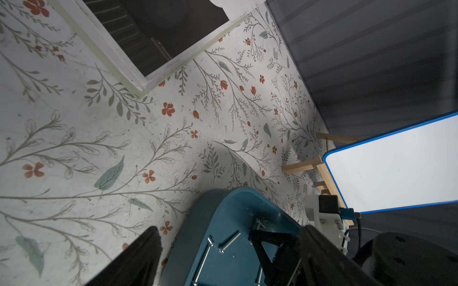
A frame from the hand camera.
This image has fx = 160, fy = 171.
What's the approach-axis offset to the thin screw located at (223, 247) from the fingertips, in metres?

0.084 metres.

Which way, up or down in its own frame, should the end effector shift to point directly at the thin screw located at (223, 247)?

Down.

